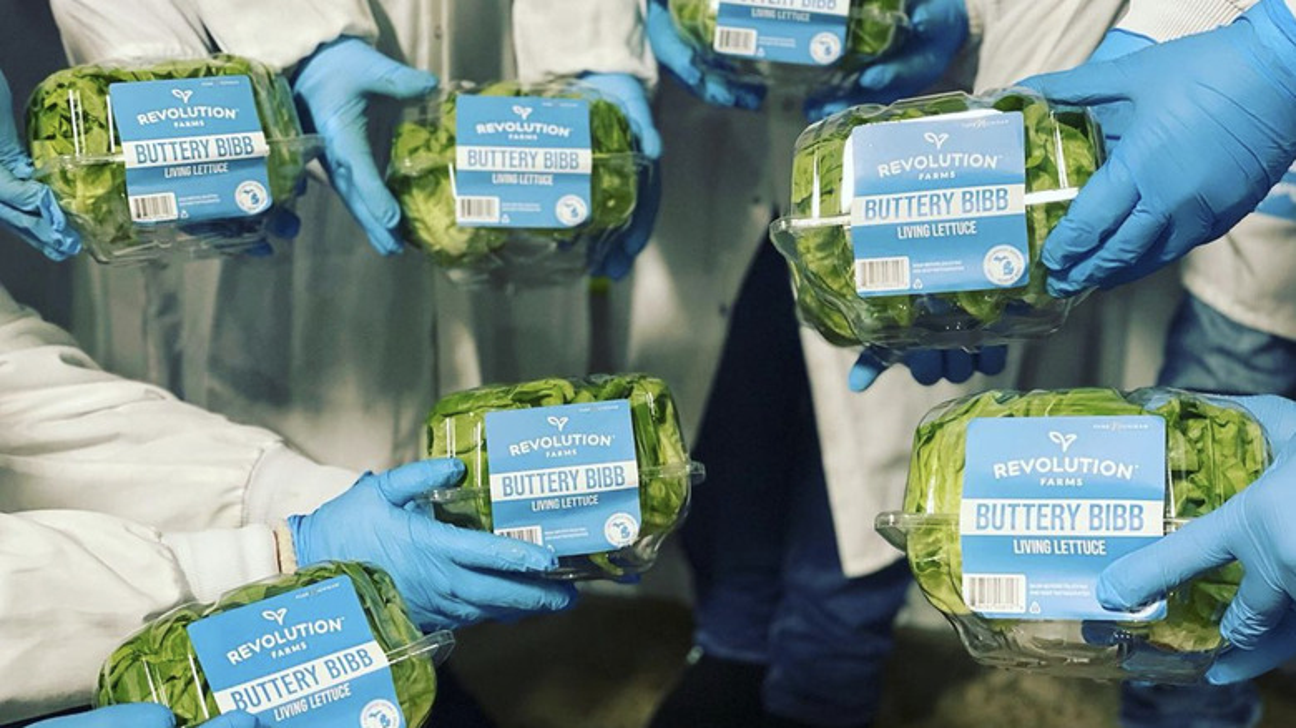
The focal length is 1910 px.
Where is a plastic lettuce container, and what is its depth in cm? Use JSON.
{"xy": [1187, 496], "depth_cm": 89.4}
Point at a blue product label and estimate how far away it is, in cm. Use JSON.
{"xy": [1057, 511], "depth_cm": 88.5}
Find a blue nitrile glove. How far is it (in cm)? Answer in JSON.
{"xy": [431, 549], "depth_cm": 99.3}
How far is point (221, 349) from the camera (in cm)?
127.7
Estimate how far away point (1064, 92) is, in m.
1.017
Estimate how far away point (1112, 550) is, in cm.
88.4
